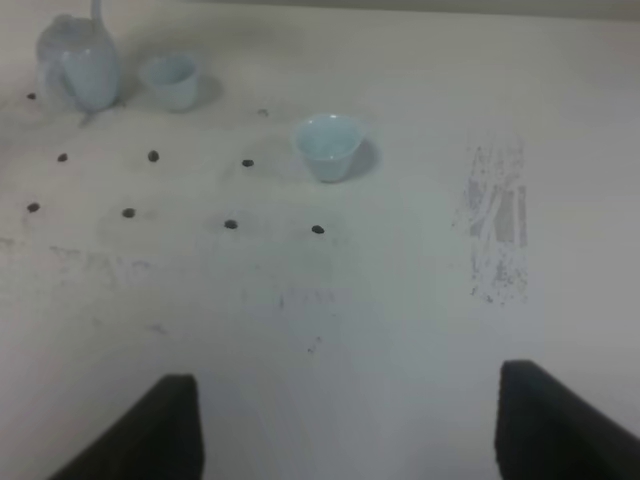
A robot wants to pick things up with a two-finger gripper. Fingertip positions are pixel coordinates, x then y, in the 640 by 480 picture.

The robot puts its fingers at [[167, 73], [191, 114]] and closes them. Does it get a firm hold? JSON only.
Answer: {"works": true}

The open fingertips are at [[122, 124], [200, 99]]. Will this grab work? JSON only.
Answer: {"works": false, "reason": "finger_hits_object"}

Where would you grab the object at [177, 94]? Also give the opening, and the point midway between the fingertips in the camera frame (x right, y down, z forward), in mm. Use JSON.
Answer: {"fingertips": [[136, 103], [214, 85]], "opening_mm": 78, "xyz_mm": [-145, -146, 606]}

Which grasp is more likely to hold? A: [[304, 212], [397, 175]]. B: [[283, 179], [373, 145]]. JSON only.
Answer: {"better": "B", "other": "slips"}

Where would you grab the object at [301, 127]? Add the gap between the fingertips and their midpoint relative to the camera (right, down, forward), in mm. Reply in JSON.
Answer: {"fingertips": [[281, 164], [376, 157]], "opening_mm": 82, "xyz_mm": [6, -69, 523]}

